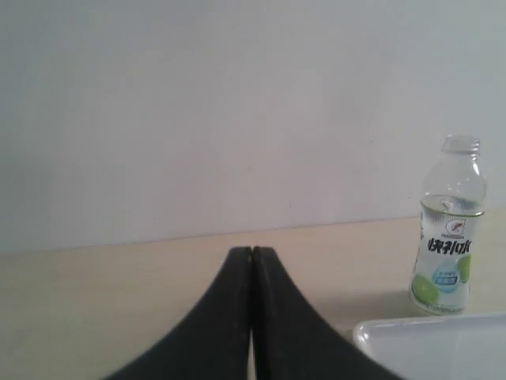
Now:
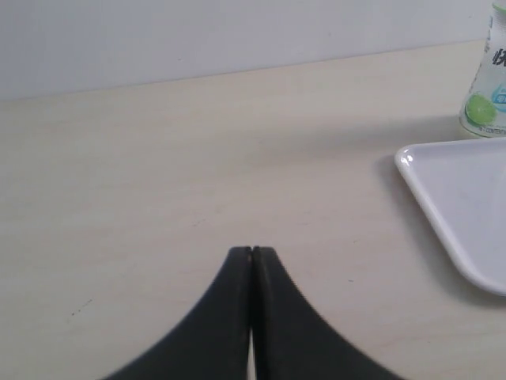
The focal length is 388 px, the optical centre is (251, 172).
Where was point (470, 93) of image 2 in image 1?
[414, 272]
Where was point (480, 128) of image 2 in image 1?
[427, 306]
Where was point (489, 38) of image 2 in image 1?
[422, 228]
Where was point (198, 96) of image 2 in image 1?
[168, 261]
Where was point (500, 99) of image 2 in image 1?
[439, 281]
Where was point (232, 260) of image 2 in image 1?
on the gripper
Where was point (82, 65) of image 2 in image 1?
[59, 228]
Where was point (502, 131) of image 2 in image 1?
[447, 310]
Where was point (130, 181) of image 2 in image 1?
[90, 357]
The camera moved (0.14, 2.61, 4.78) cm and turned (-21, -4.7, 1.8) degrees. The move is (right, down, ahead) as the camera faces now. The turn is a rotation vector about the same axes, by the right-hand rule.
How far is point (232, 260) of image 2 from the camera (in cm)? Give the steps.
Same point in image 1: it moves with the camera, so can't triangulate
Depth by eye ≈ 10.5 cm
